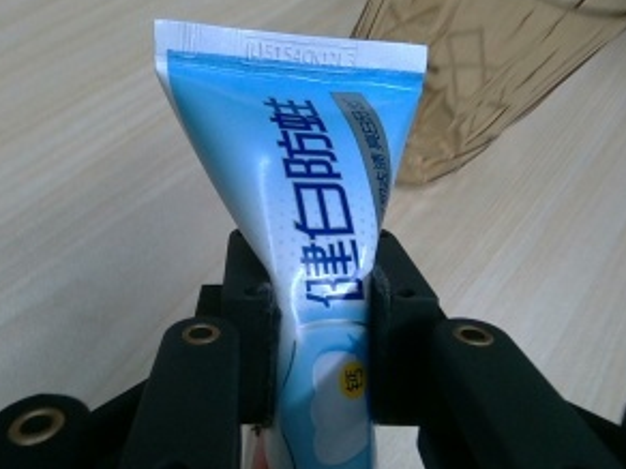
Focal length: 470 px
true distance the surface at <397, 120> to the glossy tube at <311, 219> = 3 centimeters
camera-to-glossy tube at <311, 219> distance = 8 centimeters
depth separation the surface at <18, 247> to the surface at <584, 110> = 11 centimeters
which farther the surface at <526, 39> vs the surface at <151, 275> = the surface at <151, 275>
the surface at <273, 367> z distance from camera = 8 centimeters
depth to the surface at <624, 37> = 31 centimeters
